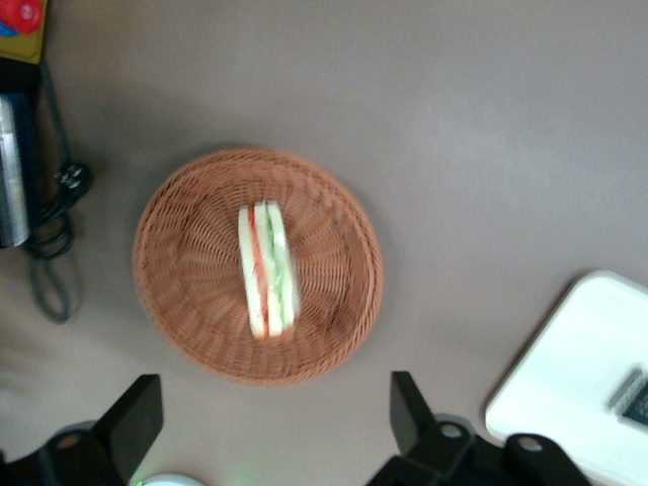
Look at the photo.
[request] what depth is the spot at column 295, row 143 at
Answer in inches. No need to be exact.
[reply] 18 inches.
[request] Depth to the spot at column 528, row 42, please. Answer in inches. No need to be exact.
[reply] 16 inches.
[request] Quick check: how far is the spot at column 49, row 282 from the spot at column 241, row 144, in inches? No need to be exact.
[reply] 13 inches.
